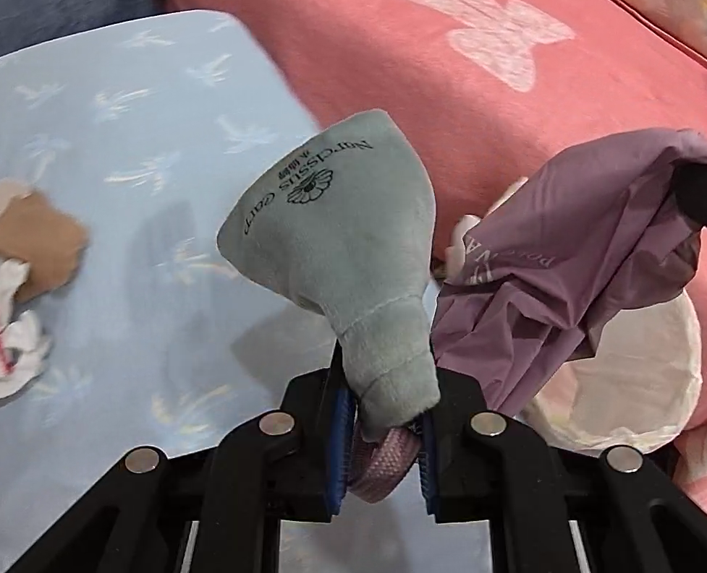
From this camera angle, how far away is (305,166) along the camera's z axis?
0.404 ft

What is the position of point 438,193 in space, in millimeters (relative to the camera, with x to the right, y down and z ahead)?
(92, -100, 467)

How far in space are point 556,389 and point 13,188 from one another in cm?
56.6

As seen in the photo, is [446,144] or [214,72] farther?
[446,144]

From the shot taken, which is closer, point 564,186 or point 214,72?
point 564,186

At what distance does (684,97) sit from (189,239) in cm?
74.6

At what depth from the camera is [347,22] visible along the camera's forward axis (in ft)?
1.314

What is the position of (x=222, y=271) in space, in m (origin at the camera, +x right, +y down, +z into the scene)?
(-0.083, -0.008, 0.276)

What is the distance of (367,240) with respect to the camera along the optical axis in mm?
103

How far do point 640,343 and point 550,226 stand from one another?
14.24 inches

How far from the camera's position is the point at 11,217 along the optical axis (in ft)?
0.705

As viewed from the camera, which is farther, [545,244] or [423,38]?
[423,38]

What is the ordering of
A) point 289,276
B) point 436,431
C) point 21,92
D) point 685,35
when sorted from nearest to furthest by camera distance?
point 436,431 → point 289,276 → point 21,92 → point 685,35

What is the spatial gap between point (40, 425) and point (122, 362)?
0.068m

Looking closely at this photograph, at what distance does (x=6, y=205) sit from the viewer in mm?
216

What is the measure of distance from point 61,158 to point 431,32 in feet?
1.204

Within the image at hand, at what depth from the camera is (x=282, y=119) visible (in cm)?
35.1

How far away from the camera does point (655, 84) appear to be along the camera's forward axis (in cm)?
51.6

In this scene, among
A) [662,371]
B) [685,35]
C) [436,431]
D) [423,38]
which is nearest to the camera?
[436,431]

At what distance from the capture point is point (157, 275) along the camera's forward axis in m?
0.263

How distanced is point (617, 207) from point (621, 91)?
0.495 m

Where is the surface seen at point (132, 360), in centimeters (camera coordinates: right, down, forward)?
(-12.8, 4.6, 23.5)

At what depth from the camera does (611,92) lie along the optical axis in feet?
1.499
